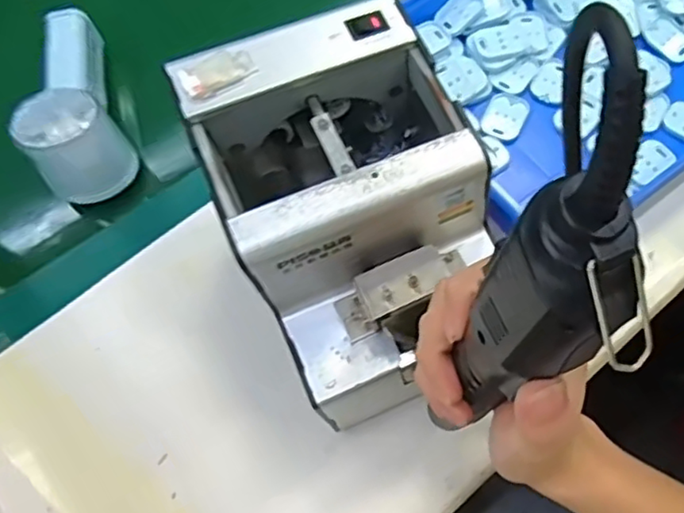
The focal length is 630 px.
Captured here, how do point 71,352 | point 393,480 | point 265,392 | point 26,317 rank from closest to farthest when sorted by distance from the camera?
point 393,480 → point 265,392 → point 71,352 → point 26,317

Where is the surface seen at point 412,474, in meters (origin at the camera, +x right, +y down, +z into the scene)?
(0.044, 0.132, 0.376)

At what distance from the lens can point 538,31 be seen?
48.6 centimetres

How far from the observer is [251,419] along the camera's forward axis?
412 millimetres

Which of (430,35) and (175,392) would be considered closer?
(175,392)

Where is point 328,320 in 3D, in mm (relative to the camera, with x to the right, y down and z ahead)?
(-4, 35, 346)

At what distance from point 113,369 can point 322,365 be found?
0.567 ft

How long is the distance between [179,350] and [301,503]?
0.429 ft

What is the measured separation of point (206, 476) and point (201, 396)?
5.0 cm

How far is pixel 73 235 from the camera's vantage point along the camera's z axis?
520 mm

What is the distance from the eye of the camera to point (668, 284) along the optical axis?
40.4cm

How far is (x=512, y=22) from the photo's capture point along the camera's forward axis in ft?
1.614

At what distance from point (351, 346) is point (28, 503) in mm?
211

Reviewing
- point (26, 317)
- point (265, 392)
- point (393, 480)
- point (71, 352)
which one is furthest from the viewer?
point (26, 317)

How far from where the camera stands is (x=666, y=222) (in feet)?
1.349

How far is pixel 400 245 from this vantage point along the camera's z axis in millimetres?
354

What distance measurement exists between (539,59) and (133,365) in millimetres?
364

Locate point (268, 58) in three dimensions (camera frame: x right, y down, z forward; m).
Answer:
(-0.032, -0.099, 0.338)

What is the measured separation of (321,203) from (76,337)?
0.242 meters

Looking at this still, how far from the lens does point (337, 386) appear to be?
0.330 meters

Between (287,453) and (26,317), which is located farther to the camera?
(26,317)

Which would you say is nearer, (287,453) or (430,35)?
(287,453)

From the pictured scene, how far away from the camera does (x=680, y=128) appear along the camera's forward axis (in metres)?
0.440
